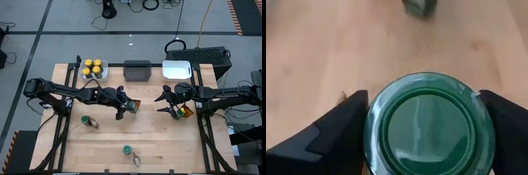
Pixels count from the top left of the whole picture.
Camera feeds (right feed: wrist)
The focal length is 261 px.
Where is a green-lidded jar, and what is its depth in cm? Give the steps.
Location: (429, 134)
Endpoints: (363, 137), (495, 137)
Span in the image = 495 - 363 = 132 px
Physical span ≈ 4.2 cm
Depth = focal length × physical span / span in the image = 261 × 4.2 / 132 = 8.3 cm
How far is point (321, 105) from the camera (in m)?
0.319
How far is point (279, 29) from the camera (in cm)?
40.6
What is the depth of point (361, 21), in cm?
41.4
